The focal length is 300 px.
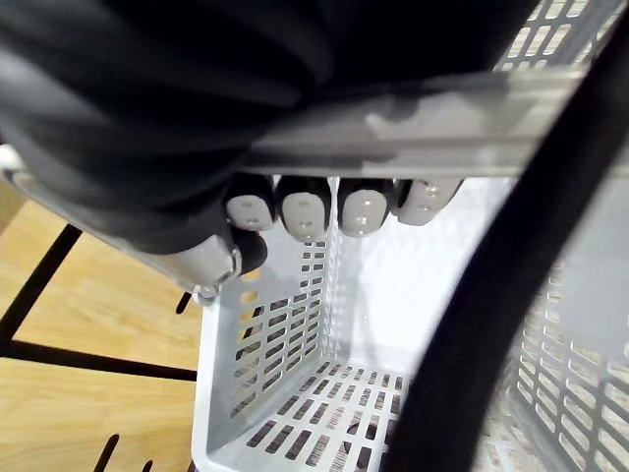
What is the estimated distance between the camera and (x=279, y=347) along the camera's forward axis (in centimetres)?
27.9

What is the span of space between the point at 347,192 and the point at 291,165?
0.020m

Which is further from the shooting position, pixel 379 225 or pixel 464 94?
pixel 379 225

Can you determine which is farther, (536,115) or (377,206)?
(377,206)

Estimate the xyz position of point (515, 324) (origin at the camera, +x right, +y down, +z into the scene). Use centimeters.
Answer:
(3.2, 1.2, 4.6)

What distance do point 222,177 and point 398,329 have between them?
0.335 metres

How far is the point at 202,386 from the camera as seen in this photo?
0.666 feet

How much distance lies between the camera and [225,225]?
87 mm

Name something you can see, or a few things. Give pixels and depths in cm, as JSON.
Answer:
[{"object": "pale grey slotted plastic basket", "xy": [286, 335], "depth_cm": 28.9}]

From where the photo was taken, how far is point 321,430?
0.834 feet

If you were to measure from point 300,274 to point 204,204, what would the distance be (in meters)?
0.233

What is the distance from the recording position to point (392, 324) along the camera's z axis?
0.357 m

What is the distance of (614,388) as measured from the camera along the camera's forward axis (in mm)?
186

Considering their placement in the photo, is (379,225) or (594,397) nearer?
(379,225)

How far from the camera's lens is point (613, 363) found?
0.190 metres

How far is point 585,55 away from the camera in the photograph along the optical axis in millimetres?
206

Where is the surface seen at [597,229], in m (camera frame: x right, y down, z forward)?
(0.215, -0.013, 0.219)

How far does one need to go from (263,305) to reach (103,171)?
0.206m
